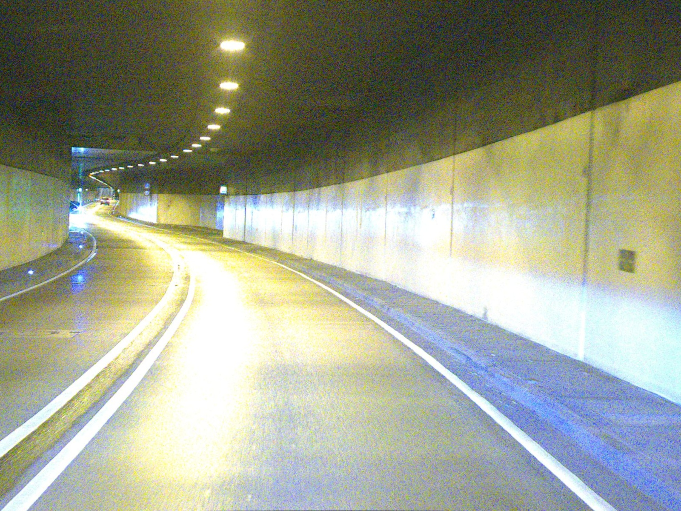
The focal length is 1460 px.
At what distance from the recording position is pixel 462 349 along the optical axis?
57.2ft

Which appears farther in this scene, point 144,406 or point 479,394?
point 479,394

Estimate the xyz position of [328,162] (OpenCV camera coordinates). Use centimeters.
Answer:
(-45, -342, 5402)

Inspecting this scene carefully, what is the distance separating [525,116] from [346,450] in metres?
10.7

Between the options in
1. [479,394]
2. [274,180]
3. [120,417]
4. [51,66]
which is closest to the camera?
[120,417]

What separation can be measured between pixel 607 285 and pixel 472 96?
10389mm

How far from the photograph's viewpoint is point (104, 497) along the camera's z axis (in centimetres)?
823

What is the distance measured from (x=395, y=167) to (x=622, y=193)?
2210 cm

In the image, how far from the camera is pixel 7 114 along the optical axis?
35.2 metres

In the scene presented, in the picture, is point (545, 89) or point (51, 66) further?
point (51, 66)

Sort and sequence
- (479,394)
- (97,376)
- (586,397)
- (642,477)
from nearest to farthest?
(642,477) < (586,397) < (479,394) < (97,376)

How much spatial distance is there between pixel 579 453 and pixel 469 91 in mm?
15939

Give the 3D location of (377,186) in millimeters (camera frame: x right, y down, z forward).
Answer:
(1019, -1871, 39831)

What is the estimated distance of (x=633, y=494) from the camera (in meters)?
8.59

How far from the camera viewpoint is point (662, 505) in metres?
8.30

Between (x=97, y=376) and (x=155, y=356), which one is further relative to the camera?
(x=155, y=356)

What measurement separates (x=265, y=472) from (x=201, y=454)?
871 millimetres

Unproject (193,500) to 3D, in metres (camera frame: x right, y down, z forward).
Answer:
(-0.82, 1.36, 8.18)

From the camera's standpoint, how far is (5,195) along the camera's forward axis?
35706mm

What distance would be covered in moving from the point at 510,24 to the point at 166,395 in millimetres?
10227

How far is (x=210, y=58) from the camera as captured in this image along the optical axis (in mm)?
29342

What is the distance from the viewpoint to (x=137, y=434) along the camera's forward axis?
10663 mm

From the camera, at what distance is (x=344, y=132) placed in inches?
1940
